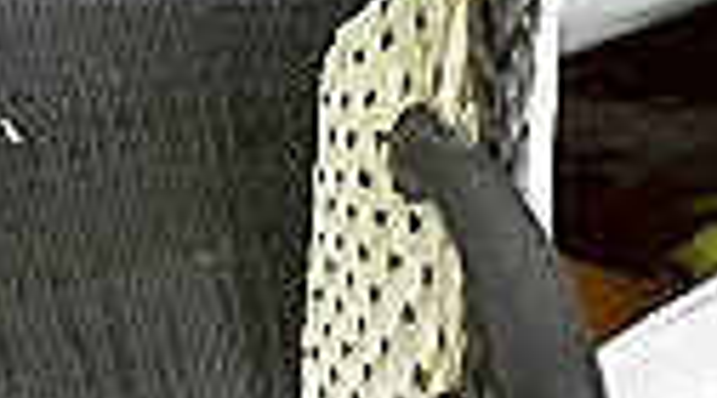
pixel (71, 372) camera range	248 mm
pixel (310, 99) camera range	278 mm
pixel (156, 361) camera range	259 mm
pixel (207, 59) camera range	262 mm
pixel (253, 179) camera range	270 mm
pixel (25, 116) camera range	239 mm
